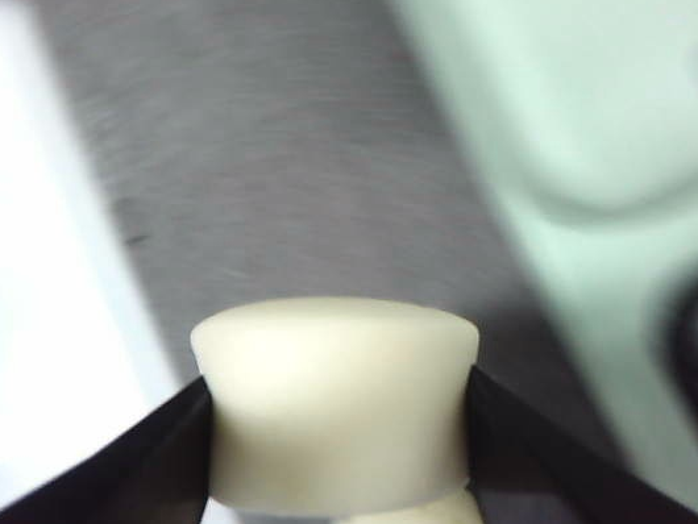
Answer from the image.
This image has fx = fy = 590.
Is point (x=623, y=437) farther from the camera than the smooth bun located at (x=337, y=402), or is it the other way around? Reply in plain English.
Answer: Between point (x=623, y=437) and the smooth bun located at (x=337, y=402), the one lying at greater depth is point (x=623, y=437).
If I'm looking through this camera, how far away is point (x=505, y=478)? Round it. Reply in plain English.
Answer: Point (x=505, y=478) is at a depth of 10 cm.
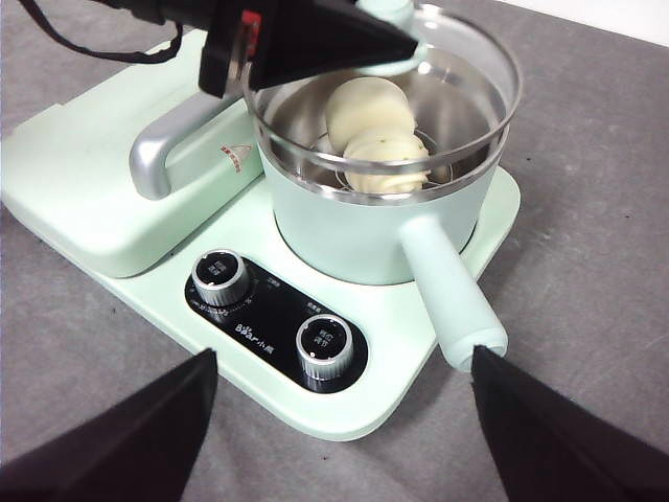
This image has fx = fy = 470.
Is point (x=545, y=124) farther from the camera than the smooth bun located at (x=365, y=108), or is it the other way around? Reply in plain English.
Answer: Between point (x=545, y=124) and the smooth bun located at (x=365, y=108), the one lying at greater depth is point (x=545, y=124).
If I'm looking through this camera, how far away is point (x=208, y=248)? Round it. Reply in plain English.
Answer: Point (x=208, y=248) is at a depth of 33 cm.
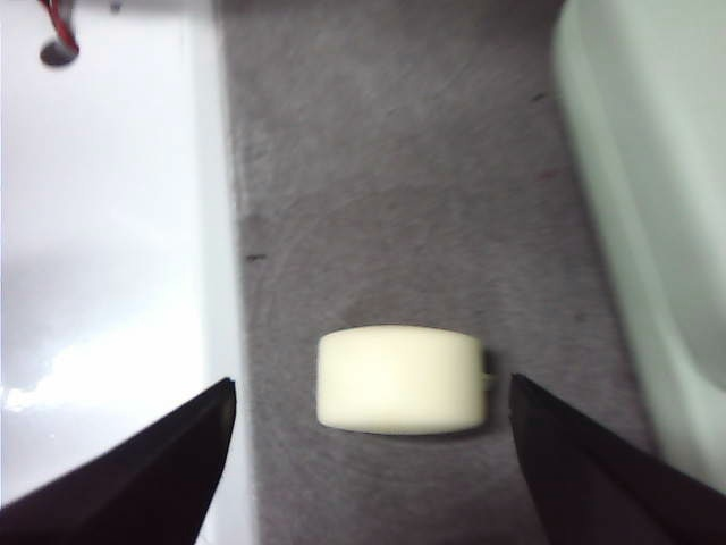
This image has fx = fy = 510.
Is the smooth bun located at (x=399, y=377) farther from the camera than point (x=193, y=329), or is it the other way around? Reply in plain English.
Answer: Between the smooth bun located at (x=399, y=377) and point (x=193, y=329), the one lying at greater depth is point (x=193, y=329).
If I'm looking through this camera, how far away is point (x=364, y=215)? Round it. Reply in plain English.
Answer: Point (x=364, y=215) is at a depth of 23 cm.
